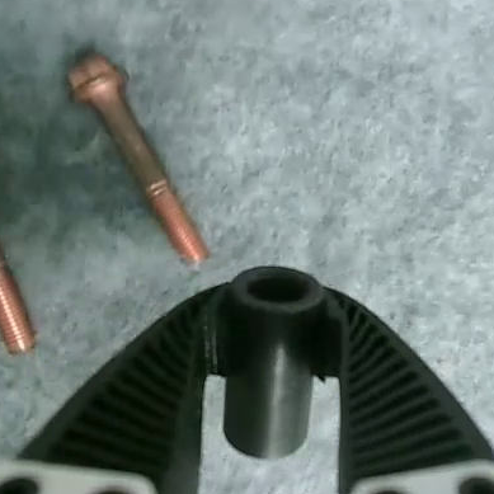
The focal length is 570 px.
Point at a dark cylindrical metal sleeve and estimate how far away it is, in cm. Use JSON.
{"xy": [272, 305], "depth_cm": 11.1}
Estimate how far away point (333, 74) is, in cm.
19.5
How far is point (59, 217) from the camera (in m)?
0.185
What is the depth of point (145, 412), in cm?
8.7
